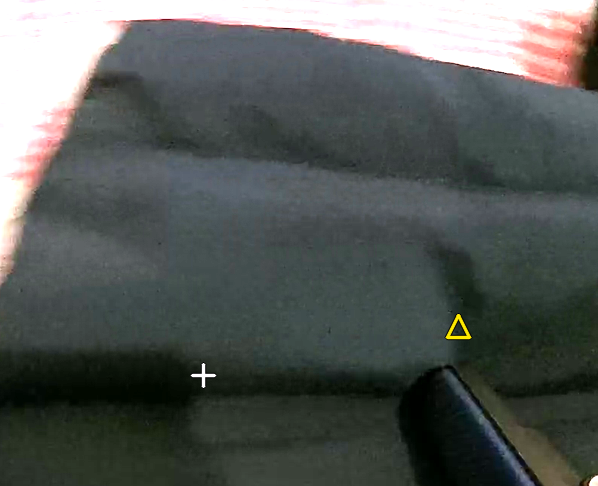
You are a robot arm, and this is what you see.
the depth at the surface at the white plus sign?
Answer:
Around 10.1 cm.
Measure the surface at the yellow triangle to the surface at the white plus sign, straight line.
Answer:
Around 6.2 cm.
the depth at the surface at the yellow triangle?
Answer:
Around 11.4 cm.
